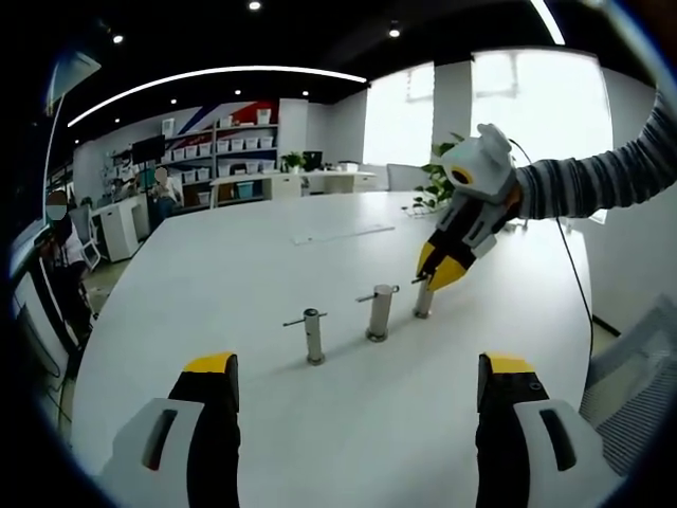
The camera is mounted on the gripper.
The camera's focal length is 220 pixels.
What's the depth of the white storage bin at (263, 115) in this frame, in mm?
4009

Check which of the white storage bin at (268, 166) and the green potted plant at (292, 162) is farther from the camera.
white storage bin

